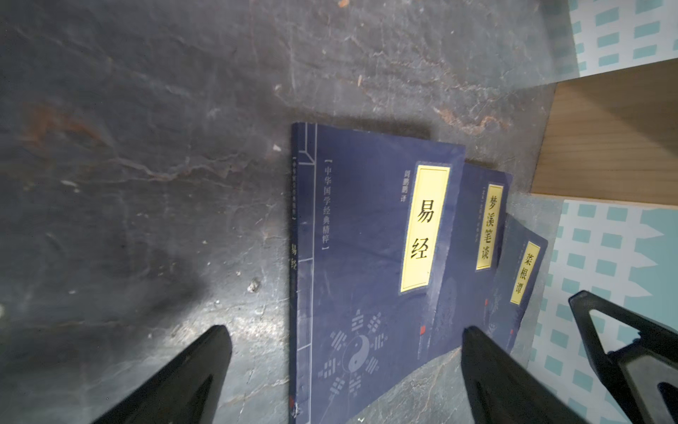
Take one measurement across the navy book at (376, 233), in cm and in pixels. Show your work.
Physical size: about 18.4 cm
Edges: (374, 400), (378, 134)
Size in pixels = sqrt((378 - 374)^2 + (400 - 134)^2) = 266 px
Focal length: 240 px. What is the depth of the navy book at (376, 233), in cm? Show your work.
Distance = focal length * physical size / size in pixels = 240 * 18.4 / 266 = 16.6 cm
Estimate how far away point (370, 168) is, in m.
0.149
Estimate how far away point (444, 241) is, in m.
0.196
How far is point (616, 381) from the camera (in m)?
0.196
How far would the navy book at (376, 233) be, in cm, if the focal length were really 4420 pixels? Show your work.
Distance = focal length * physical size / size in pixels = 4420 * 18.4 / 266 = 305.7 cm
